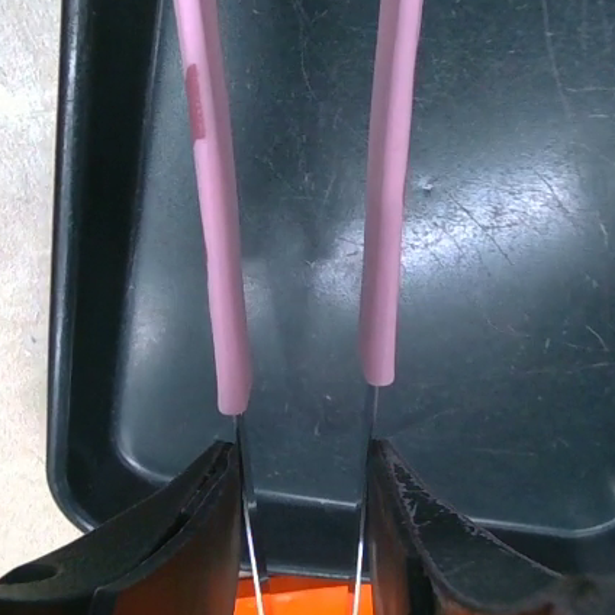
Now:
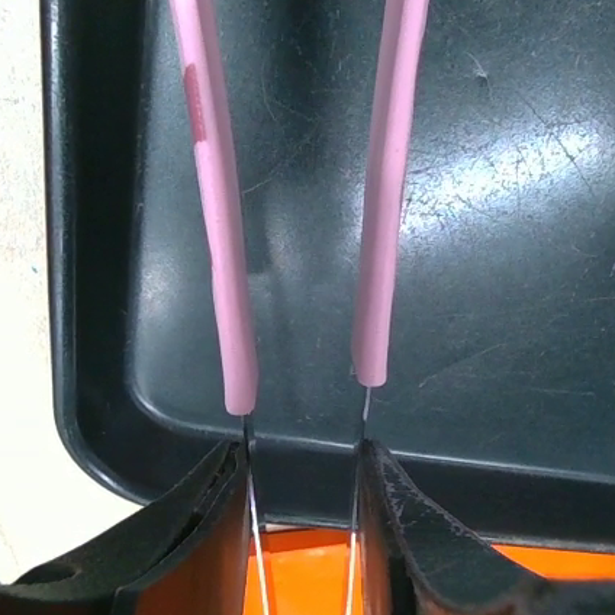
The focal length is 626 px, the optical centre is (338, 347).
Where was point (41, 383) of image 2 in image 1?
[33, 439]
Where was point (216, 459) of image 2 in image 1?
on the gripper
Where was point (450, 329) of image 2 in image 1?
[404, 397]
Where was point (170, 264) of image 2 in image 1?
[155, 337]
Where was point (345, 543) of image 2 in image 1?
[311, 589]
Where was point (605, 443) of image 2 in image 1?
[547, 498]
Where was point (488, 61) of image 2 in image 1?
[431, 177]
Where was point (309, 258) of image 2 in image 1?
[279, 334]
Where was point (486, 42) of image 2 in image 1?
[429, 162]
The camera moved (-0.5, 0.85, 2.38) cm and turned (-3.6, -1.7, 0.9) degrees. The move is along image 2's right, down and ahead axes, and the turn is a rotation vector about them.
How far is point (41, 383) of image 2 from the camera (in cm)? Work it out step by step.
Same point in image 1: (33, 439)
Lens distortion: small
With the camera's turn undone = (33, 439) rotated by (3.6, 1.7, -0.9) degrees = (59, 403)
Parallax in y = 403 - 383 = 20 px
Pixels from centre = 403 - 347 = 56 px
Depth = (focal length * move down - pixels from centre * move ahead) / parallax = (626 * 0.85 - 56 * 2.38) / 20 = (532.1 - 133.28) / 20 = 398.82 / 20 = 19.9 cm
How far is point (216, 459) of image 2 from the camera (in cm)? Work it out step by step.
Same point in image 1: it moves with the camera, so can't triangulate
Depth by eye ~ 12.6 cm
